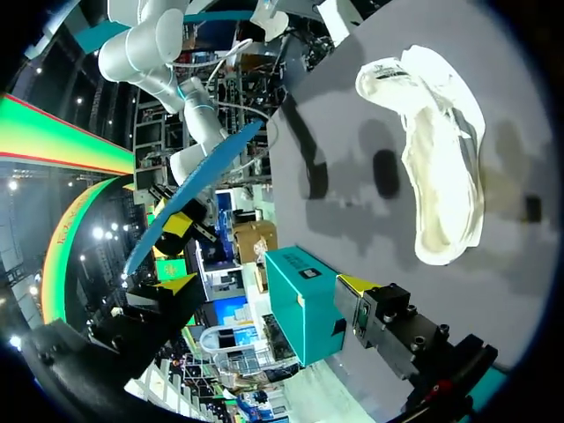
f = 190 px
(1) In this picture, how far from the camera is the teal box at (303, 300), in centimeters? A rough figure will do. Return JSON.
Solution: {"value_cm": 40}
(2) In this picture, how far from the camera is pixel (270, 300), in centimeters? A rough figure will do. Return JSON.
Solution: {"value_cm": 76}
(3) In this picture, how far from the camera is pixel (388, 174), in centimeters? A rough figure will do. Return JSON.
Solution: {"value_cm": 30}
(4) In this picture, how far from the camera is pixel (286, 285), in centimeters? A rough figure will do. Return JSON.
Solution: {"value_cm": 78}
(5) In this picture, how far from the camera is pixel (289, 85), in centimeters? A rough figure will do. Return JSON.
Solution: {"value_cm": 200}
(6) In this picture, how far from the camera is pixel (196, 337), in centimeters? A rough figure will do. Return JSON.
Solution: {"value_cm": 575}
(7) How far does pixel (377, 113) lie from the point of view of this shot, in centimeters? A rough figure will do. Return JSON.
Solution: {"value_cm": 29}
